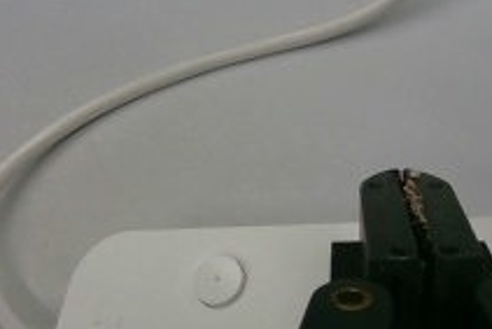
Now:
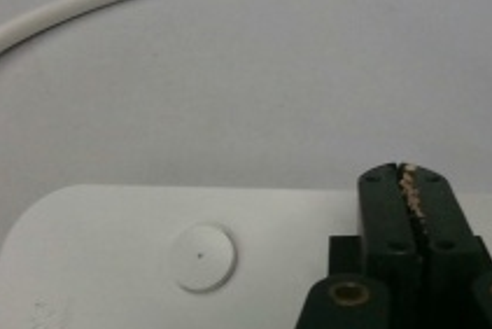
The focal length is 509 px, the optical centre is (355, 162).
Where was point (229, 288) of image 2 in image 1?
[241, 302]
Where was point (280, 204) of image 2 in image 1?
[278, 237]
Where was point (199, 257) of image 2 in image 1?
[216, 280]
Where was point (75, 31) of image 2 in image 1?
[120, 116]
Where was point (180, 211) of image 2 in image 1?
[202, 247]
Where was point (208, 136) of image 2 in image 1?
[226, 192]
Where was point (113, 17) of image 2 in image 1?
[149, 103]
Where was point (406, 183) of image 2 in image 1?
on the gripper
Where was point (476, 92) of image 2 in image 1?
[442, 142]
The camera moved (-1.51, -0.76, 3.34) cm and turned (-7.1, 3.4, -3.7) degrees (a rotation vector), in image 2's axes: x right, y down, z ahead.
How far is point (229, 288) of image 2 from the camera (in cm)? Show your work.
In image 1: (241, 302)
Lens distortion: small
Corrected for the turn = (241, 302) rotated by (7.1, -3.4, 3.7) degrees = (205, 229)
Shift in y = 229 - 288 = -59 px
Pixels from centre = 229 - 162 = 67 px
Depth = (focal length * move down - pixels from centre * move ahead) / shift = (509 * (-0.76) - 67 * 3.34) / (-59) = (-386.84 - 223.78) / (-59) = -610.62 / (-59) = 10.3 cm
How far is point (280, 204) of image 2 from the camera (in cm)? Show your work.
In image 1: (278, 237)
Lens distortion: small
Corrected for the turn = (278, 237) rotated by (7.1, -3.4, 3.7) degrees = (245, 168)
Shift in y = 168 - 204 = -36 px
Pixels from centre = 168 - 162 = 6 px
Depth = (focal length * move down - pixels from centre * move ahead) / shift = (509 * (-0.76) - 6 * 3.34) / (-36) = (-386.84 - 20.04) / (-36) = -406.88 / (-36) = 11.3 cm
